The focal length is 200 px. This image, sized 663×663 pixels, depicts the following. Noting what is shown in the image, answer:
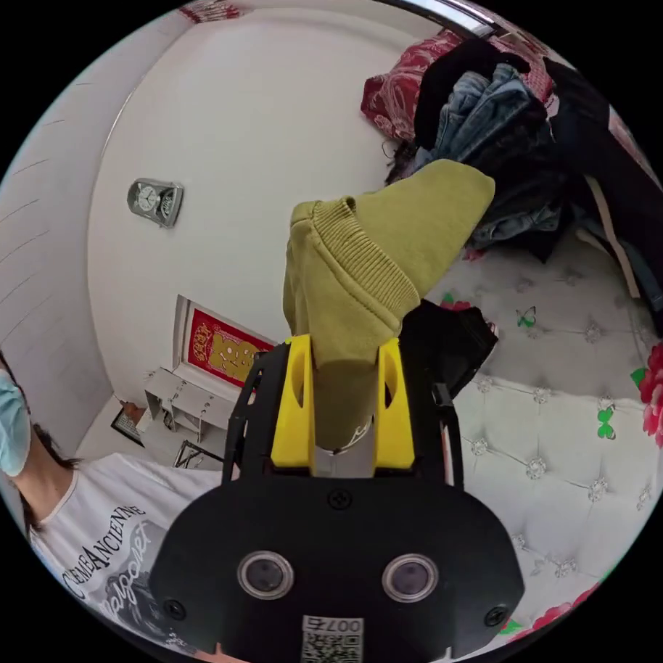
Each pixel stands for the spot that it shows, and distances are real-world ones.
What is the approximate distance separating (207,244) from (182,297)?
0.50 meters

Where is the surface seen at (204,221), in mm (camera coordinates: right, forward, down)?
(-748, 974, -658)

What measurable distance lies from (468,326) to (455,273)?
0.875 feet

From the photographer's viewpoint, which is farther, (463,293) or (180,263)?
(180,263)

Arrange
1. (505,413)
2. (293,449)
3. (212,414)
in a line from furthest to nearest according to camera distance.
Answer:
(212,414)
(505,413)
(293,449)

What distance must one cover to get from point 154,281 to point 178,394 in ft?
3.49

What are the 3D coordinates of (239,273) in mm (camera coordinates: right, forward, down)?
(-566, 1150, -361)

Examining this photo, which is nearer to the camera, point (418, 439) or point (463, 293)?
point (418, 439)

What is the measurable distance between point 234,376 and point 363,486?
74.75 inches

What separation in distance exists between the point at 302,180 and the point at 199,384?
183.5 centimetres

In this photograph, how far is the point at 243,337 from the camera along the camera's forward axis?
147.8 cm

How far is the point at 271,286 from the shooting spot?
3.898 feet

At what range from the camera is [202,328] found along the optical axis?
145.9cm

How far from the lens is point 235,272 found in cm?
114.5

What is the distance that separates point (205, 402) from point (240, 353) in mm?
643

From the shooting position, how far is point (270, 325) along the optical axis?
4.346ft

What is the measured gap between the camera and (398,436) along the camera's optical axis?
63 mm

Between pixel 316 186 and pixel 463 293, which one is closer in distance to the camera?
pixel 463 293

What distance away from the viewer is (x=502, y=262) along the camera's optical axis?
386mm

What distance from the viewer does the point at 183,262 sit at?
1090 millimetres

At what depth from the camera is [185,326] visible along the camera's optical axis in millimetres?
1451

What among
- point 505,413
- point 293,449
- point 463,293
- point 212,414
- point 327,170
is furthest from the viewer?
point 212,414

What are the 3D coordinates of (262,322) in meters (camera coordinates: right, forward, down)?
(-0.464, 1.316, -0.063)
